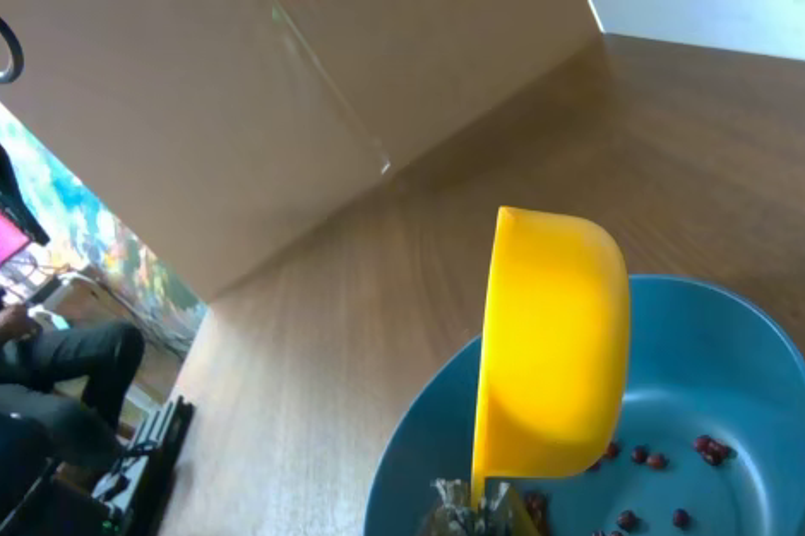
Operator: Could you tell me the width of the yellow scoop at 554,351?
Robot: 28 millimeters
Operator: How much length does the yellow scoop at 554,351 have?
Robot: 53 millimeters
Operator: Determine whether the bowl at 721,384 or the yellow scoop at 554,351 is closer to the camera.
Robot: the yellow scoop
